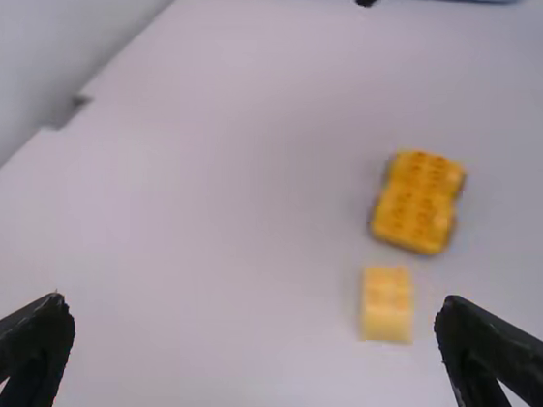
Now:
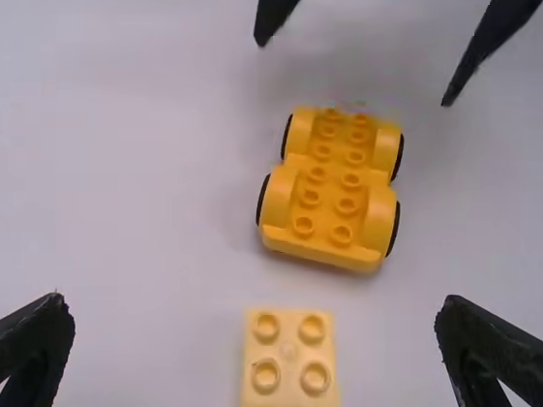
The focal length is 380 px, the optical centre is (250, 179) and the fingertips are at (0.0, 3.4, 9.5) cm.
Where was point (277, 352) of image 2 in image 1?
[381, 287]
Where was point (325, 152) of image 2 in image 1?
[413, 182]
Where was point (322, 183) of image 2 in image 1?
[409, 202]
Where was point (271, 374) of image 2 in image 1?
[377, 296]
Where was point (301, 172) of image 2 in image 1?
[398, 195]
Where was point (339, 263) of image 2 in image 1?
[416, 248]
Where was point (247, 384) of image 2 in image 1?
[365, 299]
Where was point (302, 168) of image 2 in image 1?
[399, 192]
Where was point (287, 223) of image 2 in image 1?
[388, 224]
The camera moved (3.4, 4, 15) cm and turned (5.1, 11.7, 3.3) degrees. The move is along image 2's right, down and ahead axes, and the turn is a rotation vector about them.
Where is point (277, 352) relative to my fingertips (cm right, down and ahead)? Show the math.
Match in image 1: (381, 287)
Lens distortion: small
With the camera's turn undone = (381, 287) rotated by (-5.1, -11.7, -3.3) degrees = (308, 313)
Parallax in y = 313 - 352 = -39 px
Pixels from centre = 313 - 179 = 134 px
Depth = (focal length * move down - pixels from centre * move ahead) / parallax = (380 * 4 - 134 * 15) / (-39) = (1520 - 2010) / (-39) = -490 / (-39) = 12.6 cm
Right of the camera = (x - centre x) * depth / focal length = (277 - 250) * 12.6 / 380 = 0.9 cm
Down from the camera = (y - centre y) * depth / focal length = (352 - 179) * 12.6 / 380 = 5.7 cm
From the fingertips = (right, down, depth) - fingertips = (0.9, 5.7, 12.6) - (0.0, 3.4, 9.5) = (0.9, 2.3, 3.1) cm
Between the fingers? no
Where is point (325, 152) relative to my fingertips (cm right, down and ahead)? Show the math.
Match in image 1: (413, 182)
Lens distortion: small
With the camera's turn undone = (413, 182) rotated by (-5.1, -11.7, -3.3) degrees = (329, 208)
Parallax in y = 208 - 152 = 56 px
Pixels from centre = 208 - 179 = 29 px
Depth = (focal length * move down - pixels from centre * move ahead) / parallax = (380 * 4 - 29 * 15) / 56 = (1520 - 435) / 56 = 1085 / 56 = 19.4 cm
Right of the camera = (x - centre x) * depth / focal length = (325 - 250) * 19.4 / 380 = 3.8 cm
Down from the camera = (y - centre y) * depth / focal length = (152 - 179) * 19.4 / 380 = -1.4 cm
From the fingertips = (right, down, depth) - fingertips = (3.8, -1.4, 19.4) - (0.0, 3.4, 9.5) = (3.8, -4.8, 9.9) cm
Between the fingers? no
